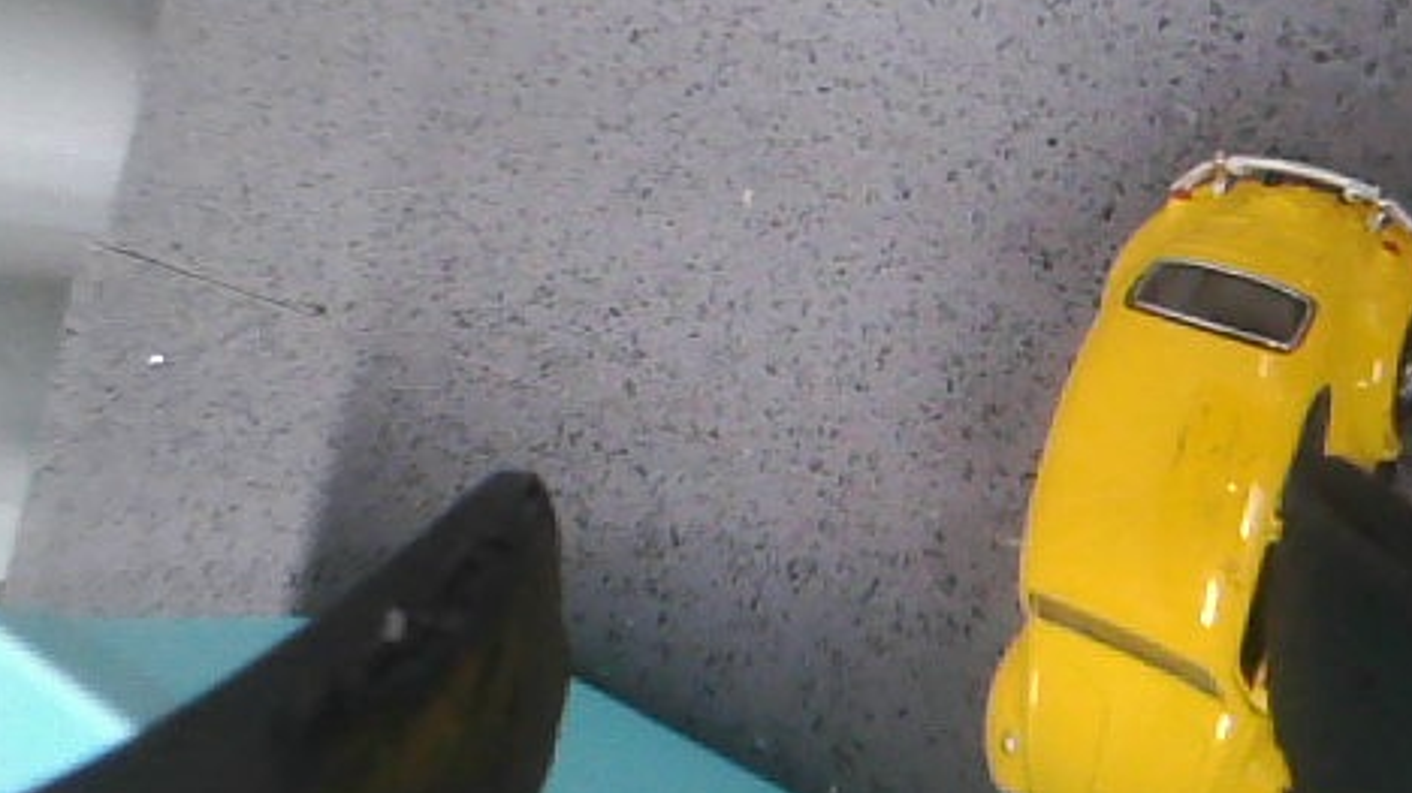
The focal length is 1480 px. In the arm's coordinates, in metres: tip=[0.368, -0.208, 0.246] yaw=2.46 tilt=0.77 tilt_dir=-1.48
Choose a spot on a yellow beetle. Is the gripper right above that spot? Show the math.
Yellow beetle: at (1256, 333)
Going straight down, the gripper lands at: (1358, 574)
Gap right in the image ≈ -0.003 m
Gap up in the image ≈ 0.032 m
Image right, in the arm's axes = (cos(yaw), sin(yaw)) = (cos(2.46), sin(2.46)) = (-0.777, 0.630)
Image up, in the arm's axes = (-sin(yaw), cos(yaw)) = (-0.630, -0.777)
Move = gap right * image right + gap up * image up = -0.003 * (-0.777, 0.630) + 0.032 * (-0.630, -0.777) = (-0.018, -0.027) m
Goal = tip + move = (0.368, -0.208) + (-0.018, -0.027) = (0.350, -0.235) m
Length of the move = sqrt((-0.018)^2 + (-0.027)^2) = 0.032 m
Lined up (within 0.02 m)? 0.032 >= 0.02, so no
